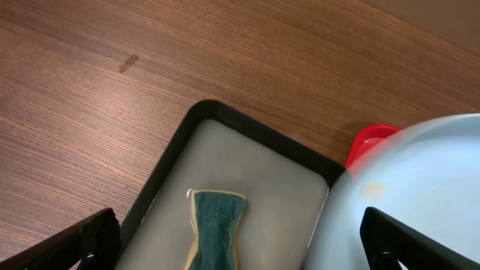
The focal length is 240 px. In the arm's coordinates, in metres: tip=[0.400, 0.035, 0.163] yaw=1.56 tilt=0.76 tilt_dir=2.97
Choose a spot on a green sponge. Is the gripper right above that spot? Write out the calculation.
Green sponge: pixel (214, 228)
Spot straight below the gripper: (216, 213)
Gap right in the image ≈ -0.002 m
Gap up in the image ≈ -0.014 m
Image right, in the arm's axes = (cos(yaw), sin(yaw)) = (cos(1.56), sin(1.56)) = (0.011, 1.000)
Image up, in the arm's axes = (-sin(yaw), cos(yaw)) = (-1.000, 0.011)
Move = gap right × image right + gap up × image up = -0.002 × (0.011, 1.000) + (-0.014) × (-1.000, 0.011) = (0.014, -0.002) m
Goal = tip + move = (0.400, 0.035) + (0.014, -0.002) = (0.414, 0.033) m
Distance to move = √(0.014² + (-0.002)²) = 0.014 m
Lined up (within 0.02 m)? 0.014 < 0.02, so yes
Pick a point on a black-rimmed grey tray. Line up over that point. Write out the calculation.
Black-rimmed grey tray: pixel (262, 160)
Spot straight below the gripper: (216, 213)
Gap right in the image ≈ 0.052 m
Gap up in the image ≈ 0.058 m
Image right, in the arm's axes = (cos(yaw), sin(yaw)) = (cos(1.56), sin(1.56)) = (0.011, 1.000)
Image up, in the arm's axes = (-sin(yaw), cos(yaw)) = (-1.000, 0.011)
Move = gap right × image right + gap up × image up = 0.052 × (0.011, 1.000) + 0.058 × (-1.000, 0.011) = (-0.057, 0.053) m
Goal = tip + move = (0.400, 0.035) + (-0.057, 0.053) = (0.343, 0.088) m
Distance to move = √((-0.057)² + 0.053²) = 0.078 m
Lined up before moving (within 0.02 m)? 0.078 ≥ 0.02, so no
